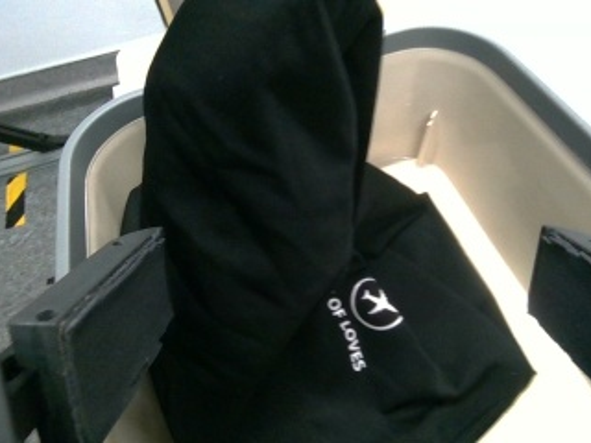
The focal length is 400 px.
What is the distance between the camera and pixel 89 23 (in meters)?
1.243

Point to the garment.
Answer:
[287, 229]

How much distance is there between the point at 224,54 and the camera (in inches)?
3.40

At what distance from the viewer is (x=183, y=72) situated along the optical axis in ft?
0.298

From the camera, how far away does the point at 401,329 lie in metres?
0.163

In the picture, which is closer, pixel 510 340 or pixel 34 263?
pixel 510 340

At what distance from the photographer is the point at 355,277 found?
6.76 inches

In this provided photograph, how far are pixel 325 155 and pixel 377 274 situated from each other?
0.096 meters

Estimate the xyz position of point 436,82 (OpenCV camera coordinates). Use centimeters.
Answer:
(7.4, -7.3, 20.8)

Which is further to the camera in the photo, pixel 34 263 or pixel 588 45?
pixel 34 263

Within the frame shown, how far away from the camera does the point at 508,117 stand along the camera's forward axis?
0.596ft

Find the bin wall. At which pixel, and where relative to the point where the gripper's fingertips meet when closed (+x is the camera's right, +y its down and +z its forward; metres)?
(488, 139), offset (0.085, -0.049, 0.087)

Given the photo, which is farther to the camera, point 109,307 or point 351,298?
point 351,298

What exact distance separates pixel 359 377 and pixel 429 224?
0.289 ft

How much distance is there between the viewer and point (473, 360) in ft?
0.535

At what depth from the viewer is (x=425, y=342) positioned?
0.540ft

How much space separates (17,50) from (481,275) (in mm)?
1523

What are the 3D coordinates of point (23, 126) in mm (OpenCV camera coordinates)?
(-851, -298, 1274)

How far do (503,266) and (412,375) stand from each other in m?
0.091
